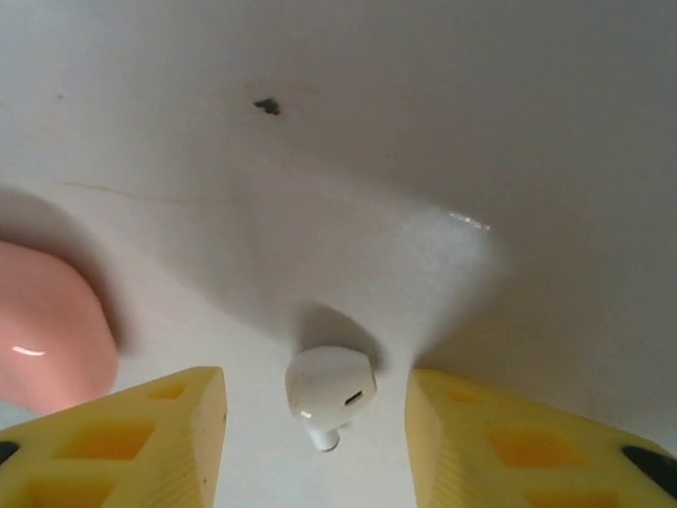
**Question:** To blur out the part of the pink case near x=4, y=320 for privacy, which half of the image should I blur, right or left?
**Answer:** left

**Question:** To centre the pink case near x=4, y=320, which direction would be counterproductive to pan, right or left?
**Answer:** right

